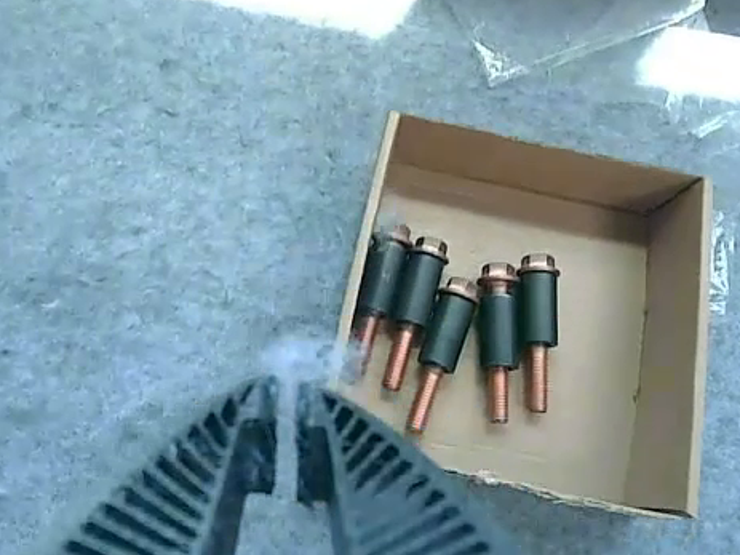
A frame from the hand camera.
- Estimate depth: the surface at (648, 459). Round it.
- Looks like 13 in.
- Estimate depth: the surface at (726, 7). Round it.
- Looks like 17 in.
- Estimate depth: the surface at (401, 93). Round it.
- Looks like 15 in.
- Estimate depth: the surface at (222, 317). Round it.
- Looks like 14 in.
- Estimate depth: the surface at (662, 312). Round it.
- Looks like 14 in.
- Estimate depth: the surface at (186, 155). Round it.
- Looks like 15 in.
